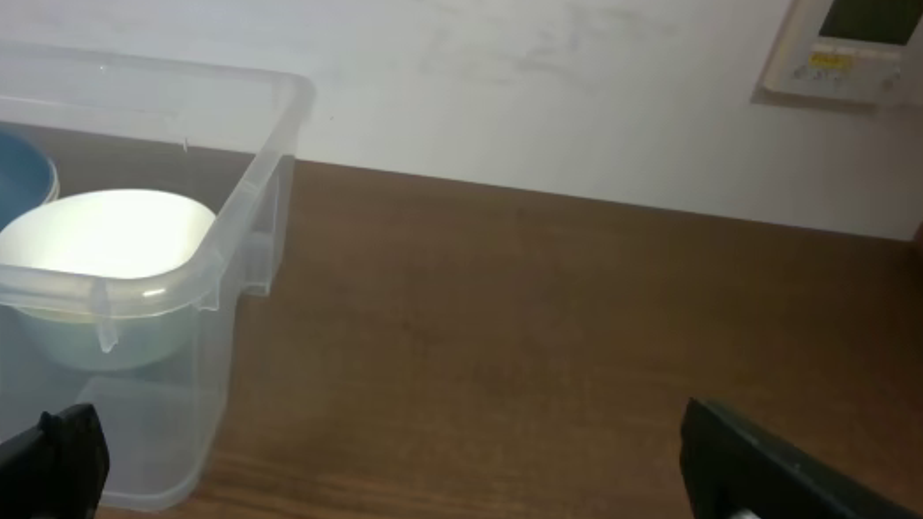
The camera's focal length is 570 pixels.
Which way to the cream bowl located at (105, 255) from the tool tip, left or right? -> Left
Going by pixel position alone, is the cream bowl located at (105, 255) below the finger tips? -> No
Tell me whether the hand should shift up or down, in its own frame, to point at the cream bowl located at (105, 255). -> Down
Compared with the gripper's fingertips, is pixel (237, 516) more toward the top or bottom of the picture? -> Bottom
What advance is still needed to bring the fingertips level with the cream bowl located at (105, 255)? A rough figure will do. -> 23 centimeters
